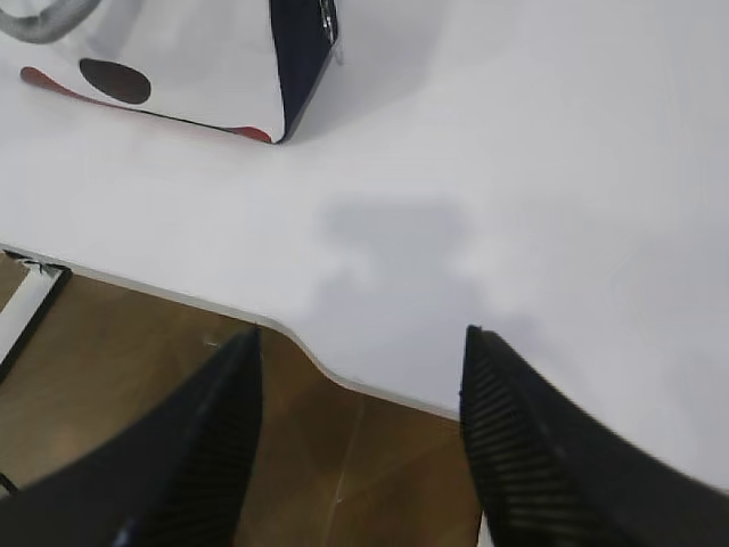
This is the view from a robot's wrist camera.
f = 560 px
<question>Compute the depth of the handle at pixel column 47, row 27 in camera coordinates. Report lengths in mm. A rough figure will do.</question>
<answer>311</answer>
<question>Vertical offset of the handle at pixel column 47, row 27 w.r.t. gripper axis, gripper frame. Report lengths in mm. A rough figure will do. Count down as positive.</question>
<answer>-57</answer>
<question>In the left-right direction, how far is the handle at pixel column 47, row 27 from the fingers (mm)? A rough figure will do. Count left as positive.</question>
<answer>169</answer>
